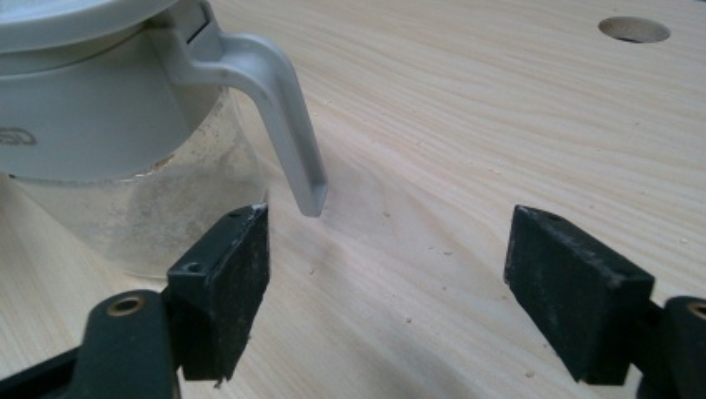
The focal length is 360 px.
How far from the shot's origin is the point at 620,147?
198 millimetres

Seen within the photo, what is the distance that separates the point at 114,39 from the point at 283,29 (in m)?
0.276

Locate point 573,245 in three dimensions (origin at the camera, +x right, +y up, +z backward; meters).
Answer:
(0.046, -0.010, -0.075)

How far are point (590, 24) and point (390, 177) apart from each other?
245mm

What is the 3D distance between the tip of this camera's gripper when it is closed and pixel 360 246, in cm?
5.8

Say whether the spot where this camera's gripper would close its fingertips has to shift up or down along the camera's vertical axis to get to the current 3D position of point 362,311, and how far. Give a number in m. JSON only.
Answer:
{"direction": "down", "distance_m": 0.039}

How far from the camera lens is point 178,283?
6.4 cm

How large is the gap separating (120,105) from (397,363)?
0.122 meters

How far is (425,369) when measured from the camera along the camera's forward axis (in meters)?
0.130

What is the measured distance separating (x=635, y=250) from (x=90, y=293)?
9.45 inches

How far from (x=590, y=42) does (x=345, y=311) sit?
28.4cm

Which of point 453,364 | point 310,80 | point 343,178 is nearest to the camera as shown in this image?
point 453,364

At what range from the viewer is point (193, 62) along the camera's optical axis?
0.348ft

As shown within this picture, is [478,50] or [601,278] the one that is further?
[478,50]

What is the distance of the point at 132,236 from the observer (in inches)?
5.41

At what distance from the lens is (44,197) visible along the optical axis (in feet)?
0.389

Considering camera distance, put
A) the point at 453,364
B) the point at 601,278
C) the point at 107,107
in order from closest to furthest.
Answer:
the point at 601,278 < the point at 107,107 < the point at 453,364

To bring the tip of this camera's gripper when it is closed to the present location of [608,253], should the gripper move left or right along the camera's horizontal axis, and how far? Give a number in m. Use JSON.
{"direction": "right", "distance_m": 0.042}

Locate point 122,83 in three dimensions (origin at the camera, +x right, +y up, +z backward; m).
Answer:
(-0.061, 0.031, -0.095)

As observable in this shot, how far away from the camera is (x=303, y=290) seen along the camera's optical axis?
0.155 metres

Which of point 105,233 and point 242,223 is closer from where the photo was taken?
point 242,223

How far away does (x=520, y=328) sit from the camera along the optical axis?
0.136 m

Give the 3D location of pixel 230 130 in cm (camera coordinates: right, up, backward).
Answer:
(-5.0, 2.8, -14.8)

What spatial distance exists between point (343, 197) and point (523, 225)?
11.0cm

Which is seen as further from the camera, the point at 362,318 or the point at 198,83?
the point at 362,318

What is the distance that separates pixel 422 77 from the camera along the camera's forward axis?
262mm

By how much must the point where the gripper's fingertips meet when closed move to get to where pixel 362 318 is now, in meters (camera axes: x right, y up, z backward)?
(-0.005, -0.041, -0.032)
